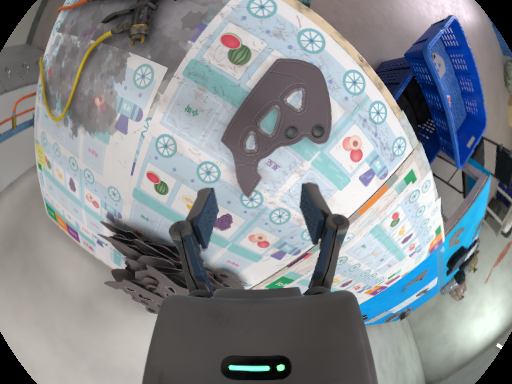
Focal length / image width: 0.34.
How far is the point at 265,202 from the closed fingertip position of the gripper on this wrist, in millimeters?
180

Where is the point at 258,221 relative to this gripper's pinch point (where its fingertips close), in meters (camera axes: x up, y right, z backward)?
(-0.048, 0.003, -0.203)

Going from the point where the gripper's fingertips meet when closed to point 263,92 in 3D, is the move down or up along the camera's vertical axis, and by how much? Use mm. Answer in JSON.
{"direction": "up", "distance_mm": 146}

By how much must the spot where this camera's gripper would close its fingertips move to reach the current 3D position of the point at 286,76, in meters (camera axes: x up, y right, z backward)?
(0.167, 0.040, -0.065)

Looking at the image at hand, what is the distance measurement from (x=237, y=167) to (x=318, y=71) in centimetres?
19.1

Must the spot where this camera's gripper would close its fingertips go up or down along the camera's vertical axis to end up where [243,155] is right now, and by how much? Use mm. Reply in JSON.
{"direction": "up", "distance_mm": 65}

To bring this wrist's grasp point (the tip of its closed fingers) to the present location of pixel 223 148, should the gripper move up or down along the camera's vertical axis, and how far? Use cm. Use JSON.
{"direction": "up", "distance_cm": 7.6}

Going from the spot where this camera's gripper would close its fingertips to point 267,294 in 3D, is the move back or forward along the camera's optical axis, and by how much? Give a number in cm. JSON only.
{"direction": "back", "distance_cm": 8.1}

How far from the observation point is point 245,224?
0.344m

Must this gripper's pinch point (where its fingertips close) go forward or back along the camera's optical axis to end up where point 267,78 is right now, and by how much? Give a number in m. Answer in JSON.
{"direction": "forward", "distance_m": 0.067}

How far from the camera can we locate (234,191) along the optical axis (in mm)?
303

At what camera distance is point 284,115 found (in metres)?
0.232

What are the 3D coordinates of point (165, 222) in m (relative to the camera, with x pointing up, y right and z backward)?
(-0.067, -0.198, -0.345)

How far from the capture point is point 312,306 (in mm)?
45

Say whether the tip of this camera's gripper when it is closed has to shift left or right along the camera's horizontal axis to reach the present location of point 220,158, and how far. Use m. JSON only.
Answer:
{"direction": "left", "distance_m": 0.058}

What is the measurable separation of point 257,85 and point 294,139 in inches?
3.77

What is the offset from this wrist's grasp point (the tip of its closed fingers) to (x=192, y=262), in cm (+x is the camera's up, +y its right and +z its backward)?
(-2.5, -3.3, 5.8)

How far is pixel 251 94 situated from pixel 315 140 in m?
0.115

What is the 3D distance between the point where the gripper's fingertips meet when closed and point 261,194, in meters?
0.170

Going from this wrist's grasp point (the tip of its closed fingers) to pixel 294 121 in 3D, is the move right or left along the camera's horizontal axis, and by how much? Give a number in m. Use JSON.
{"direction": "right", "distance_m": 0.054}
